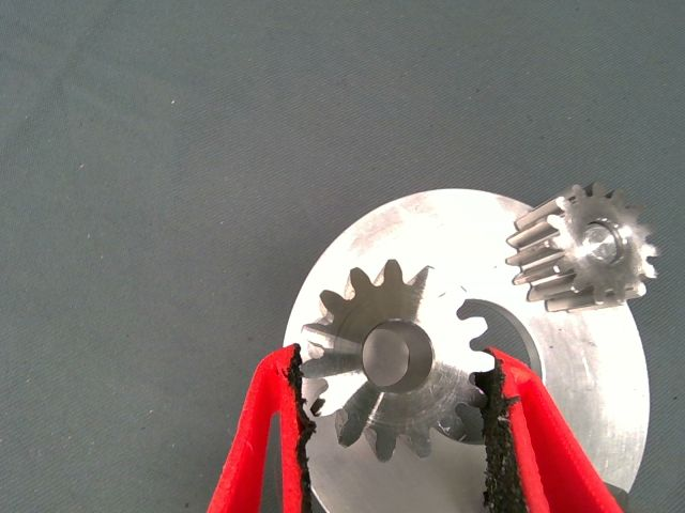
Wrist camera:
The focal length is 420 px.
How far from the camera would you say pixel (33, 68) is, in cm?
15.3 cm.
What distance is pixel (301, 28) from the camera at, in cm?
17.4 cm.
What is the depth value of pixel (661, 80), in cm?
19.6 cm.
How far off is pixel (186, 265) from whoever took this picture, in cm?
14.5 cm.
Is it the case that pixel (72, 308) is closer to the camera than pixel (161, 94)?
Yes.
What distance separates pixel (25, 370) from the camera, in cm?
13.1 cm.
